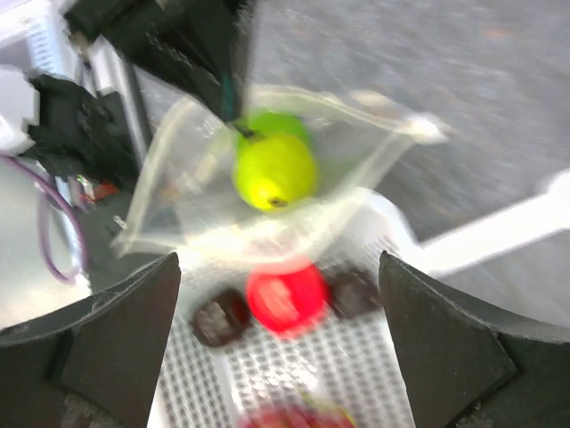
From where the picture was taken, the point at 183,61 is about 18.1 cm away.
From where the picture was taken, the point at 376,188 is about 40.4 cm away.
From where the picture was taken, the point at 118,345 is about 9.2 cm away.
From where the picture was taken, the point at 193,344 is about 36.9 cm away.
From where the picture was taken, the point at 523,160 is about 38.4 cm away.
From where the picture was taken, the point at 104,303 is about 9.3 cm away.
